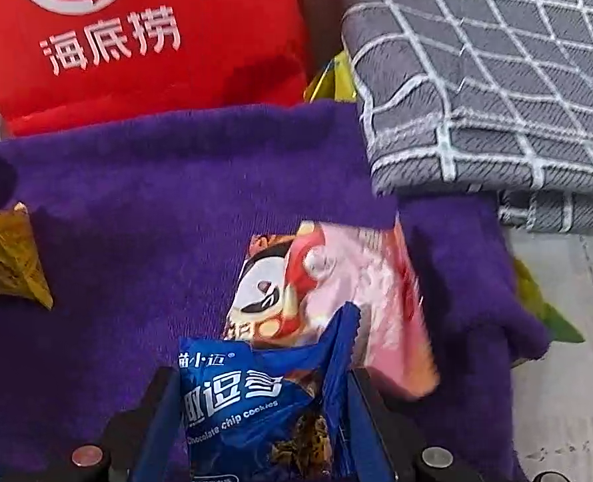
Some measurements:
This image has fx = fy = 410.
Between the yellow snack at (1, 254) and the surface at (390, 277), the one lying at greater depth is the yellow snack at (1, 254).
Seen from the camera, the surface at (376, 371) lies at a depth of 12 cm.
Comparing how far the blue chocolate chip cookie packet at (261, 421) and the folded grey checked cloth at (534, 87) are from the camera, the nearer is the blue chocolate chip cookie packet.
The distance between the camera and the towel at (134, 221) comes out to 22 cm.
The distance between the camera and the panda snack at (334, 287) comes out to 13 cm.
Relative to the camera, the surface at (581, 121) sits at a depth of 17 cm.
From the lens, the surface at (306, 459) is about 11 cm away.
